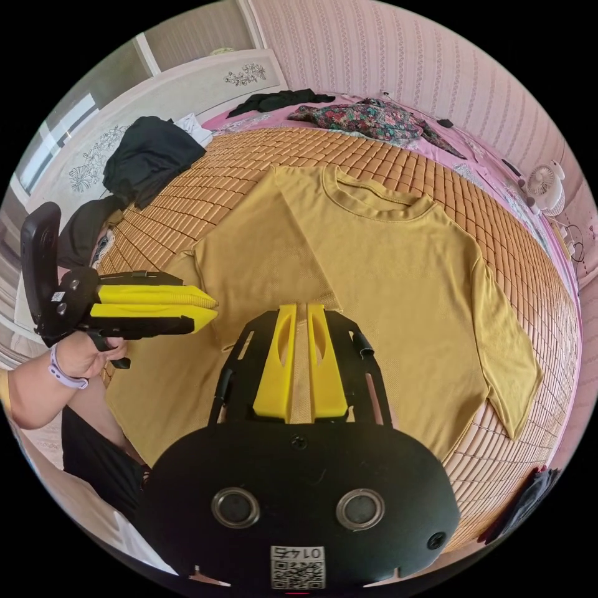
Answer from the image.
Q1. How far off is pixel 341,369 from whoever took this picture?
A1. 2.9 inches

Q2. How far off is pixel 190,232 from whoever took this picture?
A2. 9.8 inches

Q3. How far off is pixel 353,271 from whoever took this picture?
A3. 7.6 inches

